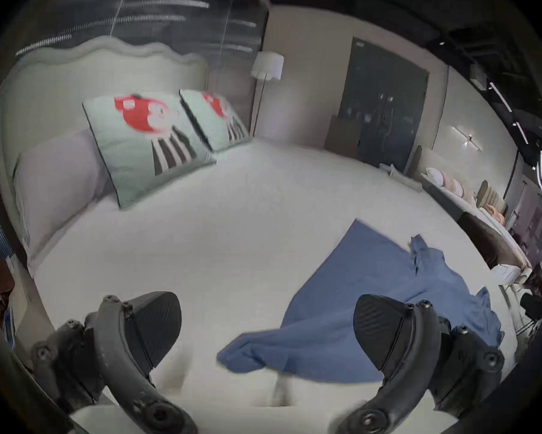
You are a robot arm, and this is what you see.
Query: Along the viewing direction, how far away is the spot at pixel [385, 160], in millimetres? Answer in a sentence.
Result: The range from the camera to the spot at pixel [385, 160] is 2432 millimetres.
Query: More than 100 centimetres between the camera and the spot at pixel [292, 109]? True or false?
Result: true
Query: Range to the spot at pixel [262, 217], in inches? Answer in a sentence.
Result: The spot at pixel [262, 217] has a depth from the camera of 15.8 inches.
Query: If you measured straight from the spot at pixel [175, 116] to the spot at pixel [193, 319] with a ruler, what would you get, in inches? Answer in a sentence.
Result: The straight-line distance between the spot at pixel [175, 116] and the spot at pixel [193, 319] is 24.6 inches.
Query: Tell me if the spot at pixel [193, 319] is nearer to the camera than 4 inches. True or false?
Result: false
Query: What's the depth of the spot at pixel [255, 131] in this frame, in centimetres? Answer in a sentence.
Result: The spot at pixel [255, 131] lies at roughly 262.7 centimetres from the camera.
